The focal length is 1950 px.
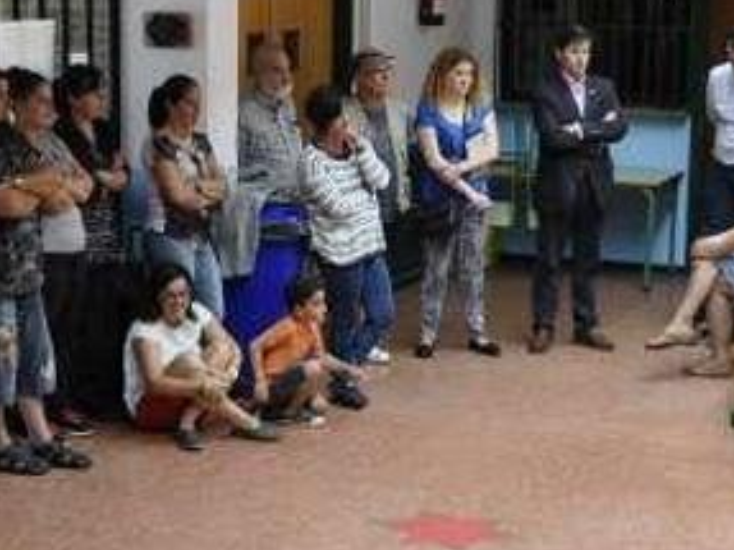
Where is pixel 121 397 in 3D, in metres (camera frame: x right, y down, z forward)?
(-0.96, 0.48, 7.57)

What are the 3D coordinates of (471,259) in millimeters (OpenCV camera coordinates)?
(481, -70, 9110)

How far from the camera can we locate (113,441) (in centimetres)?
730

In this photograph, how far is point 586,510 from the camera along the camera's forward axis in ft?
21.6

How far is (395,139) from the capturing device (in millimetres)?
9728

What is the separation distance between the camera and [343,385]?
8.02m

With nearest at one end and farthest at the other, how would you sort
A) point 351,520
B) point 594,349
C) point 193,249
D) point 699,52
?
1. point 351,520
2. point 193,249
3. point 594,349
4. point 699,52

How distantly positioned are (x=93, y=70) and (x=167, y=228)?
673 millimetres

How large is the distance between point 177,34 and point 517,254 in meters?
4.02

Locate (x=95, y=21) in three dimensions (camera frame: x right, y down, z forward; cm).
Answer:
(-113, -105, 808)

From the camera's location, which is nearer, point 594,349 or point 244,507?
point 244,507

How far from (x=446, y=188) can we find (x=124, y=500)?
9.52ft

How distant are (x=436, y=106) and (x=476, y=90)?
30 centimetres

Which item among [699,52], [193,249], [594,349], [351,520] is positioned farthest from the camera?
[699,52]

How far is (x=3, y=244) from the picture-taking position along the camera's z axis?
6.63 meters

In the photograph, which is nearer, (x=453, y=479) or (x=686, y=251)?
(x=453, y=479)

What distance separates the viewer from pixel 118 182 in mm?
7306

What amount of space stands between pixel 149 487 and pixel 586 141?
11.0 feet

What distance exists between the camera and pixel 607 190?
9390 mm

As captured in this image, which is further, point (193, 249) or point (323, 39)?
point (323, 39)

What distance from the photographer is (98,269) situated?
7.49 metres

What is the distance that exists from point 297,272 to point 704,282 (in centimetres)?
213

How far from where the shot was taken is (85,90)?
726cm
